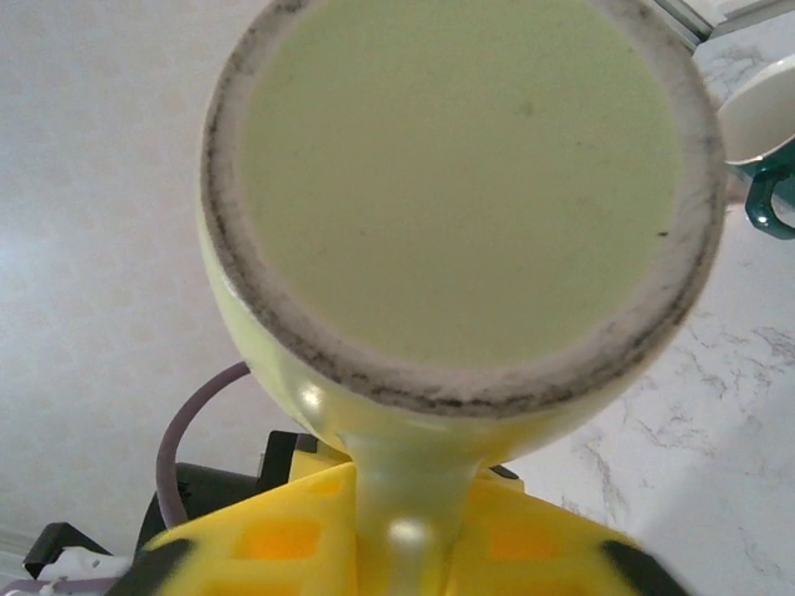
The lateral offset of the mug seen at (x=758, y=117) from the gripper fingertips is 251 millimeters right.
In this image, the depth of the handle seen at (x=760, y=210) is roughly 319 millimeters.
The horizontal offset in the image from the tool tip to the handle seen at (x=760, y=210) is 236 millimeters right.
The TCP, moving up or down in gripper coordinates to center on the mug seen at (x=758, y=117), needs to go 48 millimeters up.
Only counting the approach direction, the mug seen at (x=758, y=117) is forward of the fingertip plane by 298 millimeters.
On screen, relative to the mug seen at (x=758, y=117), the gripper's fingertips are lower.
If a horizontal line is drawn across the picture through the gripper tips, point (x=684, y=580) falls below it.
